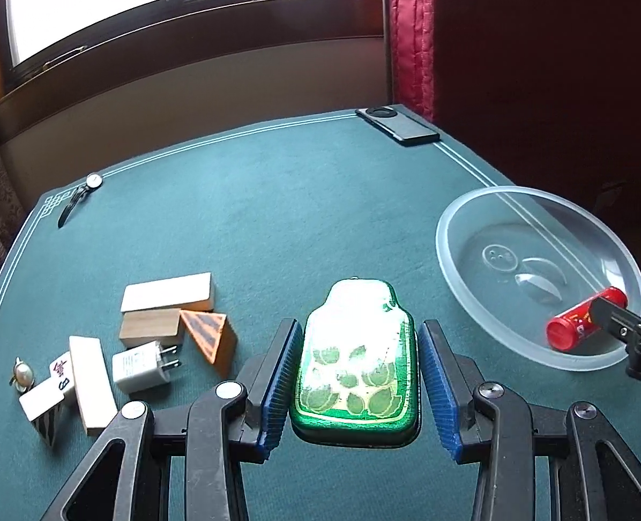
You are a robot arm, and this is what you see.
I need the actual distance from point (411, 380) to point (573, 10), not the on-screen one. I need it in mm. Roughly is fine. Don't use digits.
Eight hundred fifty-three millimetres
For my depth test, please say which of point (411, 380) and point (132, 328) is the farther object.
Point (132, 328)
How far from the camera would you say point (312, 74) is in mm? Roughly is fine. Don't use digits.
Six hundred sixty-nine millimetres
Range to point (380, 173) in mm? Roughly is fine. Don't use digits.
Four hundred twelve millimetres
